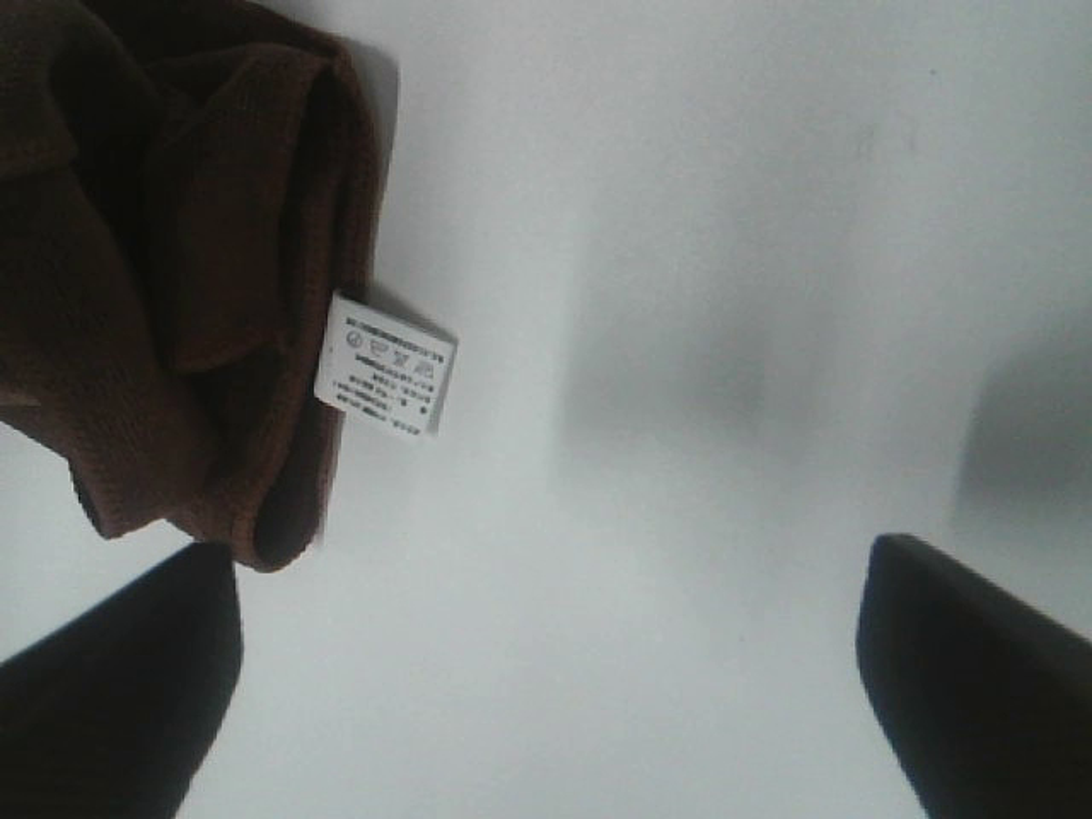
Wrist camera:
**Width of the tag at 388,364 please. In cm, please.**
3.0 cm.

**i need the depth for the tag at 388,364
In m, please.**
0.188 m.

